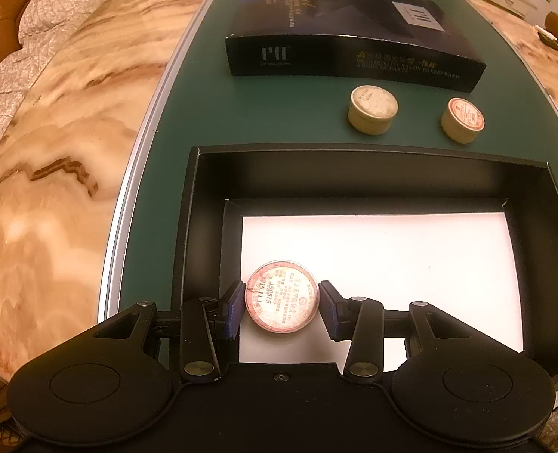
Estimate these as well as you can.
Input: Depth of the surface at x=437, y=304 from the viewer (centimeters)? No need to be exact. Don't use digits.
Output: sixteen centimetres
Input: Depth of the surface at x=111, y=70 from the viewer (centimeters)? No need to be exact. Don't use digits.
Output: twenty-nine centimetres
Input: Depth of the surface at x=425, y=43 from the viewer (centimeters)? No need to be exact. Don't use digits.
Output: twenty centimetres
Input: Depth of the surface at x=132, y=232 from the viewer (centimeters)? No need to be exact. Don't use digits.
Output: nineteen centimetres
